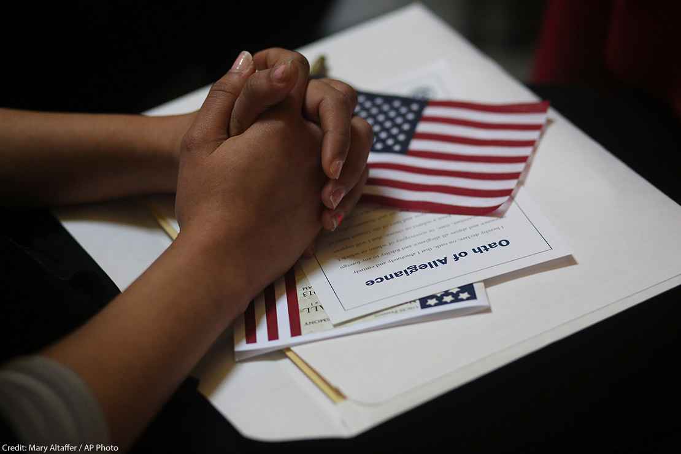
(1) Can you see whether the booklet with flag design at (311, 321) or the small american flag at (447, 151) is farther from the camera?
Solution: The small american flag
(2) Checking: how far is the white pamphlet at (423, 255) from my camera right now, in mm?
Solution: 450 mm
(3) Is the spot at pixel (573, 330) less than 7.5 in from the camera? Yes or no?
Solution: No
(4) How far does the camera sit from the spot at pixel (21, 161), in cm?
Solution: 47.5 cm
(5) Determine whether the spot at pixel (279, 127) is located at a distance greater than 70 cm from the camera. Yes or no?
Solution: No
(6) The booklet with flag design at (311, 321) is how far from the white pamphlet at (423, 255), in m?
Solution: 0.067 m
